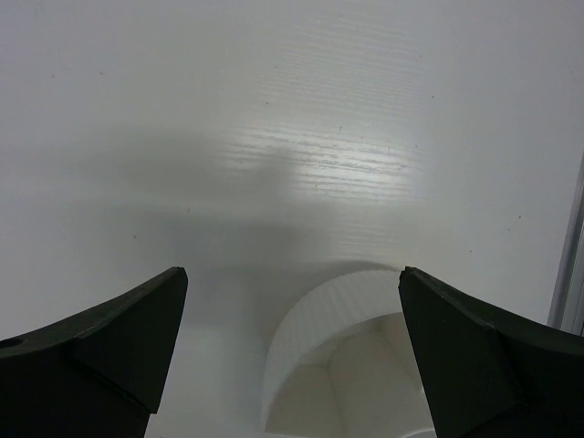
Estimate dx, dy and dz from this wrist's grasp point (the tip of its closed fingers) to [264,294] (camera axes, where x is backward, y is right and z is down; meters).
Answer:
(-0.110, -0.022, 0.029)

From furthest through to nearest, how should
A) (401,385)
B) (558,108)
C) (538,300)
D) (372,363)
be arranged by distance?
(538,300) → (558,108) → (372,363) → (401,385)

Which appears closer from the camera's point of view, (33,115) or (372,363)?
(372,363)

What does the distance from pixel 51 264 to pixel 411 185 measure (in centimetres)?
25.7

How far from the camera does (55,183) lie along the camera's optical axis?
238 mm

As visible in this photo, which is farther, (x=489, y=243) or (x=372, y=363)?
(x=489, y=243)

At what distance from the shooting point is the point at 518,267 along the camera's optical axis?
269 mm

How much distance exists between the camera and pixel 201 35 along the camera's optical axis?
0.231 m

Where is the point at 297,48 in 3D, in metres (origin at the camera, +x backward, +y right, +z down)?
(-0.236, -0.001, -0.115)

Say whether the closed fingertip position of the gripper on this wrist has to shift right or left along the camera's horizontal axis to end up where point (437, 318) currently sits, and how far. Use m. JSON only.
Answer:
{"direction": "right", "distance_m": 0.046}

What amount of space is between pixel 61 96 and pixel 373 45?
0.208m

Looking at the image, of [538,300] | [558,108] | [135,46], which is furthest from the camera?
[538,300]

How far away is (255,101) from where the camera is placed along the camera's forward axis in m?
0.239

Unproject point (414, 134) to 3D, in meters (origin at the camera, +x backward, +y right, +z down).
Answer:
(-0.249, 0.081, -0.062)

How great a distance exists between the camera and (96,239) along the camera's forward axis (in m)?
0.245

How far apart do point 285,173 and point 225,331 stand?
122mm

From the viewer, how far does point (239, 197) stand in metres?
0.247

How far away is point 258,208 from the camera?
249mm

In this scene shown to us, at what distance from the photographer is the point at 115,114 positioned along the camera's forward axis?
0.234 meters

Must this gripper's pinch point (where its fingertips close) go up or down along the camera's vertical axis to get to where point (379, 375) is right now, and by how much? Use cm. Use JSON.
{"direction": "down", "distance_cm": 5.9}

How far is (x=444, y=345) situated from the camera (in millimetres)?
105

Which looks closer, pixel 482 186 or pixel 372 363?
pixel 372 363

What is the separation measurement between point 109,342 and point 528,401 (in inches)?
3.65

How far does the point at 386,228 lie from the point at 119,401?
0.203 metres

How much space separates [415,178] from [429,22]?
10.4 cm

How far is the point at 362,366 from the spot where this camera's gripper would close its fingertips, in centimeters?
9.2

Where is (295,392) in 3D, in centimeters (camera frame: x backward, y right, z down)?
(-20.6, -0.2, 9.7)
